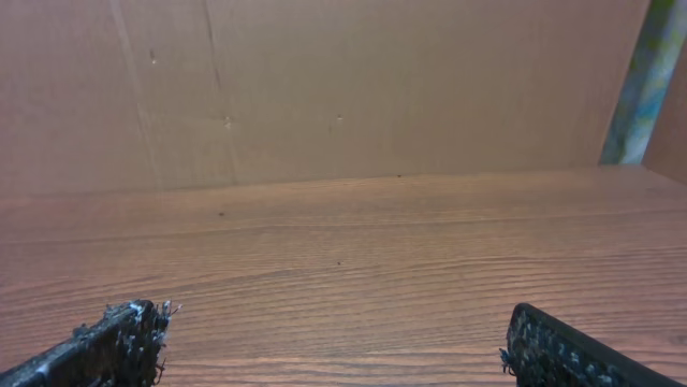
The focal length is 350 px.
Q1. The spot at [494, 34] to the spot at [641, 344], how far (meters)? Leave out the unit.
A1. 0.452

Q2. How do the spot at [641, 344] and the spot at [119, 151] compare, which is closer to the camera?
A2. spot at [641, 344]

Q3. Is the distance from the camera to the spot at [558, 124] smaller than the distance from the camera to the spot at [485, 278]?
A3. No

Q4. Depth to the spot at [494, 34], please. Use meters. Leave out the unit.
A4. 0.544

Q5. Find the depth of the spot at [470, 67]. Use meters. Leave out the unit.
A5. 0.564

Q6. Report the point-to-point distance between the spot at [119, 151] and the spot at [485, 278]. Use meters. Leave out the unit.
A6. 0.620

Q7. I need to know: is the spot at [277, 113] over 0.9 metres from the camera?
A7. No

